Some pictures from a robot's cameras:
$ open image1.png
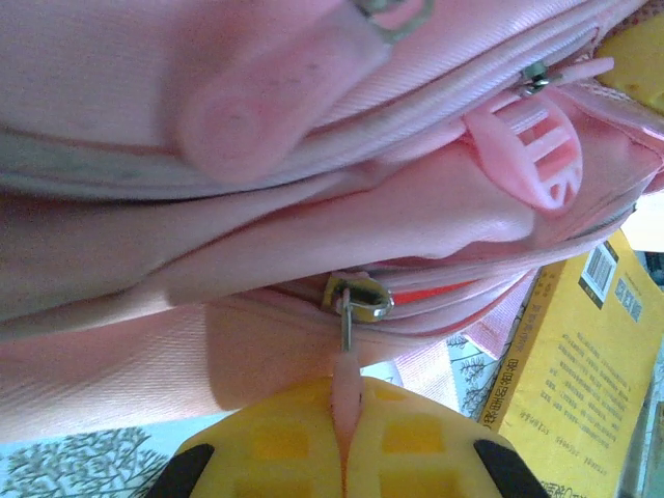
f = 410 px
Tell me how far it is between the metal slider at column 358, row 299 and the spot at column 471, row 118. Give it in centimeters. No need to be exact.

5 cm.

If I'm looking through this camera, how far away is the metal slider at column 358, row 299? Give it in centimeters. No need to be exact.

10 cm.

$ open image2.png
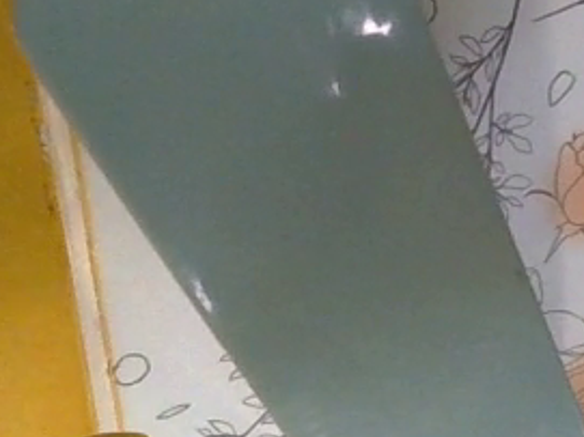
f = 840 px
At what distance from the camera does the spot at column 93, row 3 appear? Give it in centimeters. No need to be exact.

7 cm.

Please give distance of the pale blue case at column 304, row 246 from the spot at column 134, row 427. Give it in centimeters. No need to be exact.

9 cm.

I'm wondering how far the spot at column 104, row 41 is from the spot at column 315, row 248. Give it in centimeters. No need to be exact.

3 cm.

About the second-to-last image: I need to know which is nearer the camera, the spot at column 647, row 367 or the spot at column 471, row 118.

The spot at column 471, row 118.

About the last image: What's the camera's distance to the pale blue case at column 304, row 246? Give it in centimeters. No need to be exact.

8 cm.

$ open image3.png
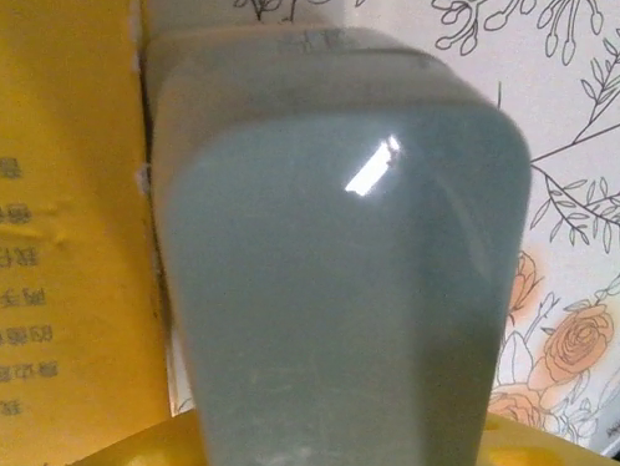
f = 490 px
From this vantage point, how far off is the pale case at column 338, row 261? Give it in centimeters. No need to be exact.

5 cm.

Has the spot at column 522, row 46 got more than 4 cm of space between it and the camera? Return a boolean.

True

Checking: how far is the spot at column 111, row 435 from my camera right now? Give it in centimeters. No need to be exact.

9 cm.

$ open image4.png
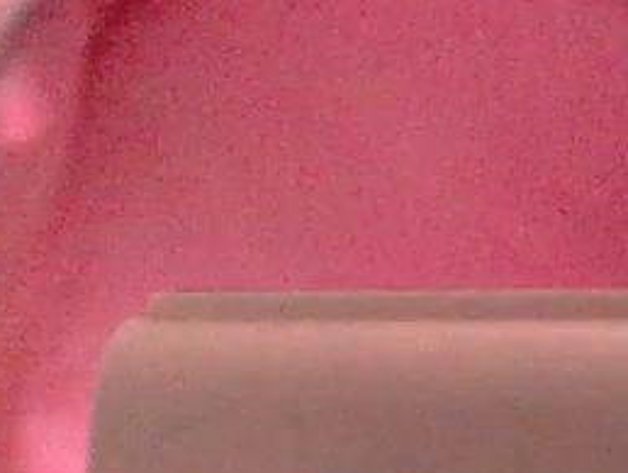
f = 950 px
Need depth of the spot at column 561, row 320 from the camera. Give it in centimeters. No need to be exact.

6 cm.

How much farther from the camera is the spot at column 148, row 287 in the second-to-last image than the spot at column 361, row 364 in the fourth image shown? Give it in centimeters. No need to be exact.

2 cm.

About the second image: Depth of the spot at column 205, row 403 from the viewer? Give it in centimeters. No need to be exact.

16 cm.

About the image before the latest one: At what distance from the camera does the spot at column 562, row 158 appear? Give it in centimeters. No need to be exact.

12 cm.

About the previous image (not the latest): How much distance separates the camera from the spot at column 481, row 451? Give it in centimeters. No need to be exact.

7 cm.

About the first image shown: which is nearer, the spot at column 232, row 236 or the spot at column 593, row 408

The spot at column 232, row 236.

